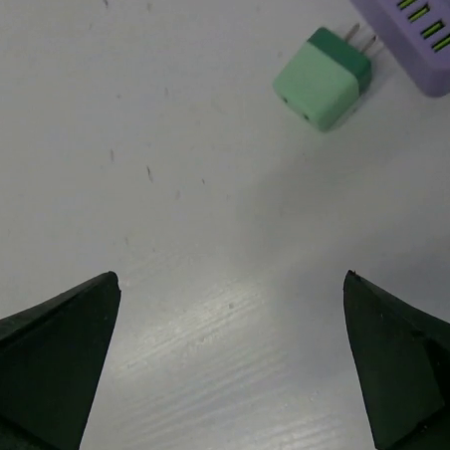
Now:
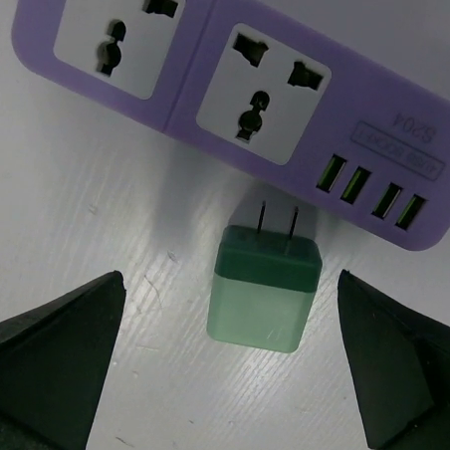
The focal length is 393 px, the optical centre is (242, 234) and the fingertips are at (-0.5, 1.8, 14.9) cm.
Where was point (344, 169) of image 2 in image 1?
[417, 2]
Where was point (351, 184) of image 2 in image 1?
[418, 14]
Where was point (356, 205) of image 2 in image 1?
[413, 24]
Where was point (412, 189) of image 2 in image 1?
out of view
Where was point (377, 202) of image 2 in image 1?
[427, 27]
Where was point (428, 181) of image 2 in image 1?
out of view
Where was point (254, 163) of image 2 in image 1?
out of view
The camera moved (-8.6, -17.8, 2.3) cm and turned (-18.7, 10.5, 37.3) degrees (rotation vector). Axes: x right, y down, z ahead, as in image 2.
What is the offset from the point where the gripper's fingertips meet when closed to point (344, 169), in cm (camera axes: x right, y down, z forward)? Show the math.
Match in image 1: (417, 2)
Lens distortion: small
Without the rotation = (417, 2) rotated by (18.7, -10.5, -37.3) degrees = (111, -265)
Shift in y = -265 − 169 = -434 px
Pixels from centre = -265 − 234 = -499 px
Depth = (focal length × move down − pixels from centre × move ahead) ÷ shift = (393 × (-17.8) − (-499) × 2.3) ÷ (-434) = (-6995.4 − (-1147.7)) ÷ (-434) = -5847.7 ÷ (-434) = 13.5 cm
Right of the camera = (x − centre x) × depth ÷ focal length = (344 − 242) × 13.5 ÷ 393 = 3.5 cm
Down from the camera = (y − centre y) × depth ÷ focal length = (169 − 234) × 13.5 ÷ 393 = -2.2 cm
Offset = (right, down, depth) − fingertips = (3.5, -2.2, 13.5) − (-0.5, 1.8, 14.9) = (4.0, -4.0, -1.4) cm
If I closed now, would that point be between the fingertips? no
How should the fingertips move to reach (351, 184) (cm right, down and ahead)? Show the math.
Match in image 1: (418, 14)
Lens distortion: small
Without the rotation = (418, 14) rotated by (18.7, -10.5, -37.3) degrees = (122, -247)
Shift in y = -247 − 184 = -431 px
Pixels from centre = -247 − 234 = -481 px
Depth = (focal length × move down − pixels from centre × move ahead) ÷ shift = (393 × (-17.8) − (-481) × 2.3) ÷ (-431) = (-6995.4 − (-1106.3)) ÷ (-431) = -5889.1 ÷ (-431) = 13.7 cm
Right of the camera = (x − centre x) × depth ÷ focal length = (351 − 242) × 13.7 ÷ 393 = 3.8 cm
Down from the camera = (y − centre y) × depth ÷ focal length = (184 − 234) × 13.7 ÷ 393 = -1.7 cm
Offset = (right, down, depth) − fingertips = (3.8, -1.7, 13.7) − (-0.5, 1.8, 14.9) = (4.3, -3.5, -1.2) cm
If I closed now, would that point be between the fingertips? no
